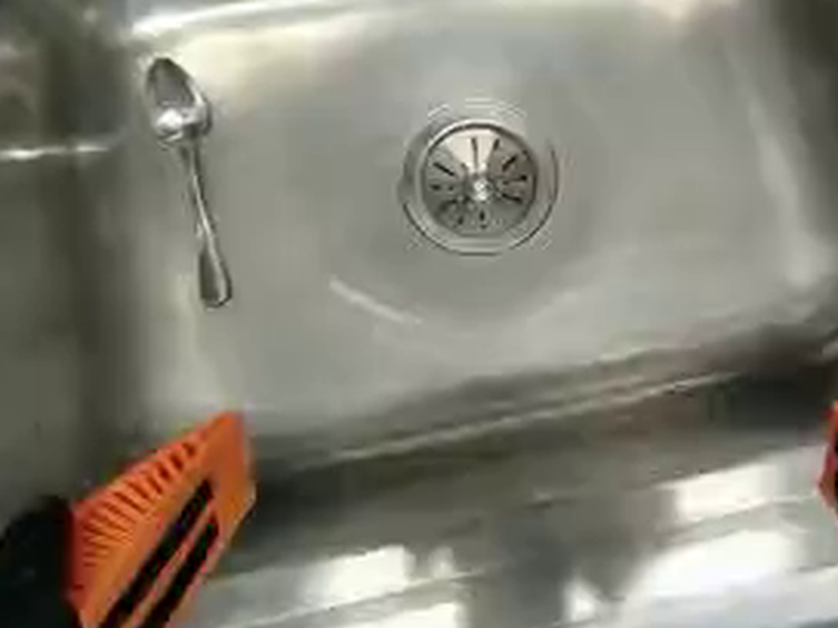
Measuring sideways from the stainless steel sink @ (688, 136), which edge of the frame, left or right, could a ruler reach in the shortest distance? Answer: right
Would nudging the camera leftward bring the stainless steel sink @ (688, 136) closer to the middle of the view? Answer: no
